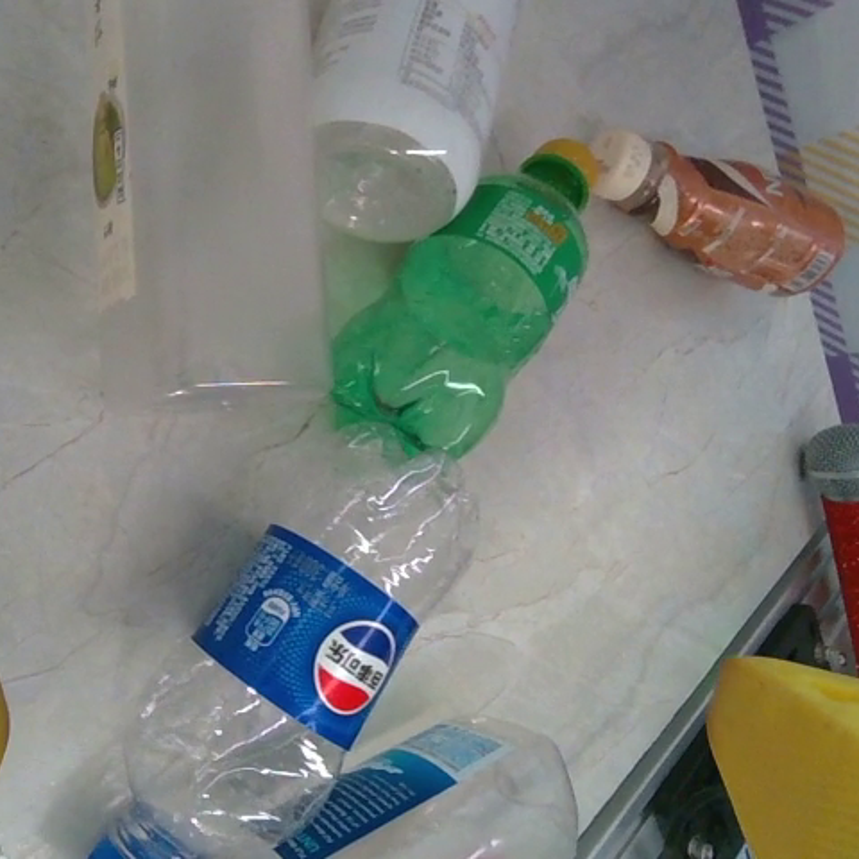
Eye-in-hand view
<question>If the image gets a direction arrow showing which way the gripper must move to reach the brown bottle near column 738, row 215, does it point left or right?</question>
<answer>right</answer>
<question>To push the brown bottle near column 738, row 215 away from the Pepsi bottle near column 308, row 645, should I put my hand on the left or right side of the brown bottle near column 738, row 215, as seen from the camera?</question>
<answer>left</answer>
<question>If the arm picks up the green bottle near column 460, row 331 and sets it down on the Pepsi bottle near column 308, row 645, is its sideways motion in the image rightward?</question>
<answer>no</answer>
